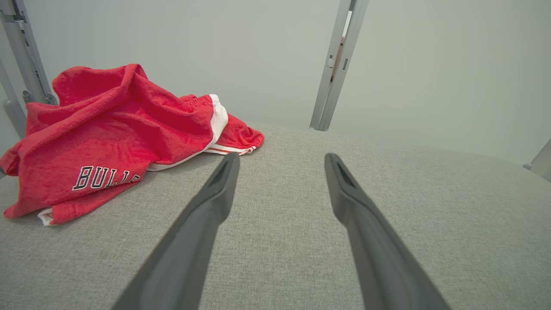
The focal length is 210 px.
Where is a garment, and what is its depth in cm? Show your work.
Location: (121, 129)
Edge pixels: (93, 69), (136, 183)
Apparent size = √((136 − 93)² + (183 − 69)²) = 122 px
True size ≈ 15.1 cm
Depth = focal length × true size / apparent size = 210 × 15.1 / 122 = 26.0 cm
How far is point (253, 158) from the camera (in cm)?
33.4
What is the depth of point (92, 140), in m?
0.224
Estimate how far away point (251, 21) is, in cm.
63.2
